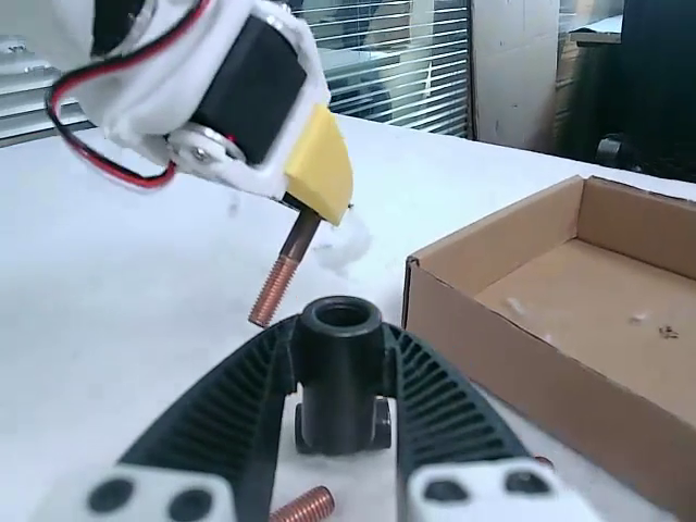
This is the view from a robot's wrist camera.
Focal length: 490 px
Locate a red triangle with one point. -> I can't tell, because I don't see any red triangle.
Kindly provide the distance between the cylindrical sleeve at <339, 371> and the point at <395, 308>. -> About 14.7 cm.
